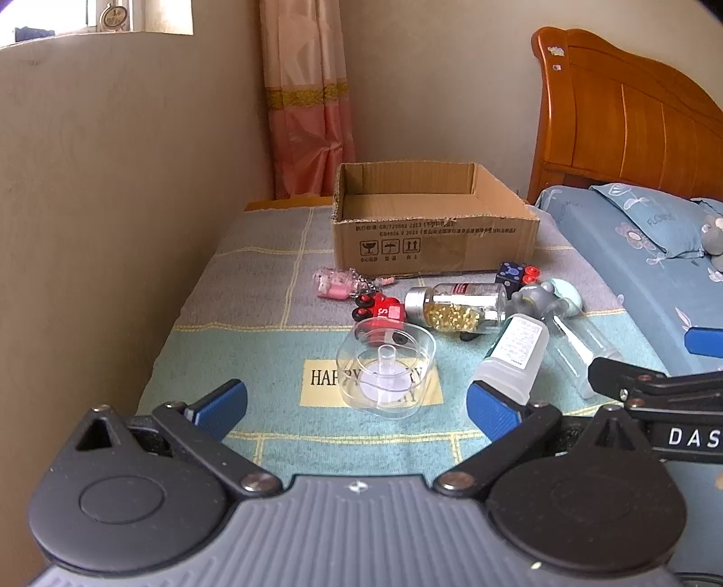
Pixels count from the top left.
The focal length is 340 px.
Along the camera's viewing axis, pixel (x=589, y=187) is 983 millimeters out.
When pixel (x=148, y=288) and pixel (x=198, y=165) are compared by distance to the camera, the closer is pixel (x=148, y=288).
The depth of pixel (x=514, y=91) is 967 millimeters.
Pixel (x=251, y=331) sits 344 millimeters from the camera.
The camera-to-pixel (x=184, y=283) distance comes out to 497 millimeters.
